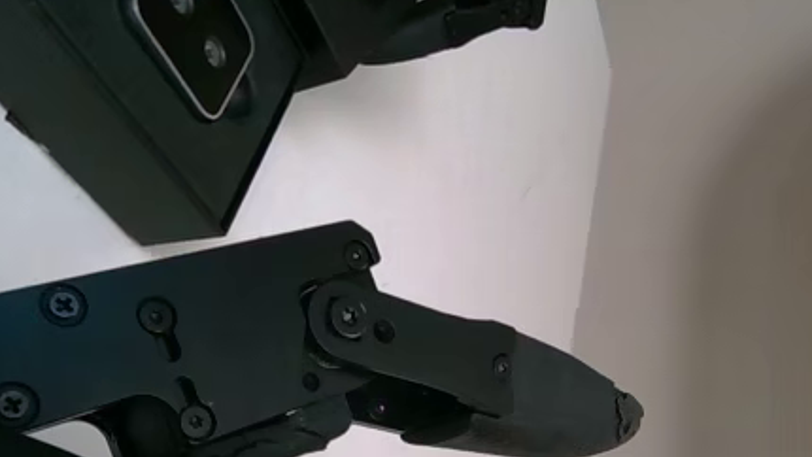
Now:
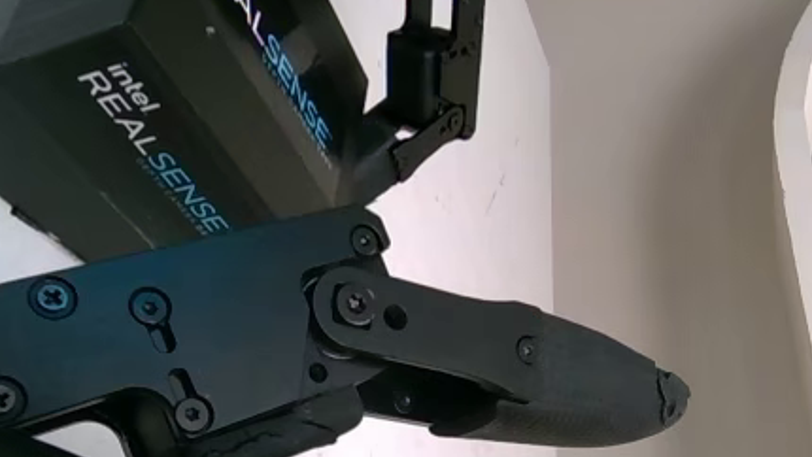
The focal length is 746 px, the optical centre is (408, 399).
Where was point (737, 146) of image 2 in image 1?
[794, 174]
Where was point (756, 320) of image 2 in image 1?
[786, 352]
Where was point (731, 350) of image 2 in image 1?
[756, 379]
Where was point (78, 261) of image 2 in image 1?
[71, 178]
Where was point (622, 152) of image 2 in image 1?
[676, 167]
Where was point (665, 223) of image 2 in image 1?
[708, 244]
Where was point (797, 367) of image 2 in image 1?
out of view
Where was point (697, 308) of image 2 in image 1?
[728, 333]
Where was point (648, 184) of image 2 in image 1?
[697, 202]
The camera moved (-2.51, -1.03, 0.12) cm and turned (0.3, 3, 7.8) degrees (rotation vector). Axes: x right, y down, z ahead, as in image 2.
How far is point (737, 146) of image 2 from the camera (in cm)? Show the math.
Match in image 1: (794, 174)
Lens distortion: small
Without the rotation = (794, 174) rotated by (-0.3, -3, -7.8) degrees = (713, 137)
Parallax in x = 713 - 737 = -24 px
Pixels from centre = 713 - 408 = 305 px
Depth = (focal length * move right - pixels from centre * move ahead) / parallax = (746 * (-2.51) - 305 * 0.12) / (-24) = (-1872.46 - 36.6) / (-24) = -1909.06 / (-24) = 79.5 cm
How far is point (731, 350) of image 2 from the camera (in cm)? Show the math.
Match in image 1: (756, 379)
Lens distortion: small
Without the rotation = (756, 379) rotated by (-0.3, -3, -7.8) degrees = (704, 340)
Parallax in x = 704 - 731 = -27 px
Pixels from centre = 704 - 408 = 296 px
Depth = (focal length * move right - pixels from centre * move ahead) / parallax = (746 * (-2.51) - 296 * 0.12) / (-27) = (-1872.46 - 35.52) / (-27) = -1907.98 / (-27) = 70.7 cm
